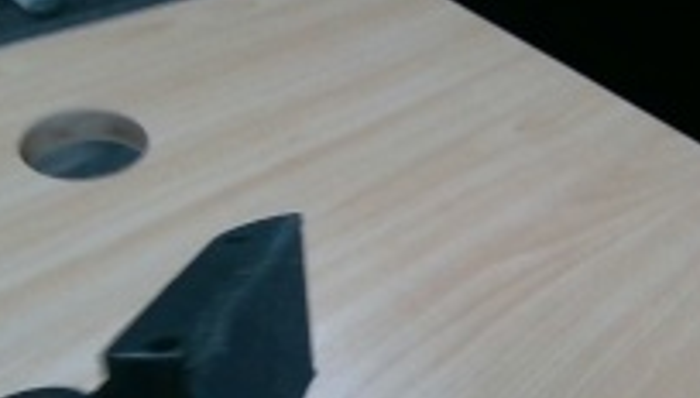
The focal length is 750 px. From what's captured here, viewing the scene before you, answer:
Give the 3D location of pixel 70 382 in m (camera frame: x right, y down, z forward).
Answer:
(-0.087, 0.059, 0.251)

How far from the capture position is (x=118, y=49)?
40.3 cm

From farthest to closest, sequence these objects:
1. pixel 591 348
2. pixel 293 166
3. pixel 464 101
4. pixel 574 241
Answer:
pixel 464 101, pixel 293 166, pixel 574 241, pixel 591 348

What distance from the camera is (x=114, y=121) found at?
359 mm

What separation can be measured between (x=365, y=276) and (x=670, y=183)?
0.174m

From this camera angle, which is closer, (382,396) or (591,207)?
(382,396)

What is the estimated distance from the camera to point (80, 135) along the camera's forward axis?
0.350m

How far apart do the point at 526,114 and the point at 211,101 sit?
160mm

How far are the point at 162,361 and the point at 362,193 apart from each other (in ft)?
0.867

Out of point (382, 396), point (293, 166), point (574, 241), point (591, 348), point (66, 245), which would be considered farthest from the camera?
point (293, 166)

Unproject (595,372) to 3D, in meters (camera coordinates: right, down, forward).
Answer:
(0.092, 0.065, 0.266)

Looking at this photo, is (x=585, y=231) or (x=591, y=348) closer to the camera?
(x=591, y=348)

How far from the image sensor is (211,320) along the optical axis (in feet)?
0.259

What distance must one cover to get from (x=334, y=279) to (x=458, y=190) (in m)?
0.081

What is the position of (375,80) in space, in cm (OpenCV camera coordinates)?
(1.5, -6.2, 40.6)

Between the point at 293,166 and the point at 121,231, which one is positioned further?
the point at 293,166

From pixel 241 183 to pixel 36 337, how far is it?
104 mm

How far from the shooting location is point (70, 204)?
0.315 metres

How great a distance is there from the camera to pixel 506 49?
447 mm

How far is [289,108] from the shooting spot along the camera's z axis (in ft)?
1.246

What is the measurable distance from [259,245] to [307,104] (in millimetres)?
291

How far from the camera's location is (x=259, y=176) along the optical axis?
337mm

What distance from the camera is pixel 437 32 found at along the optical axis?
0.454 metres
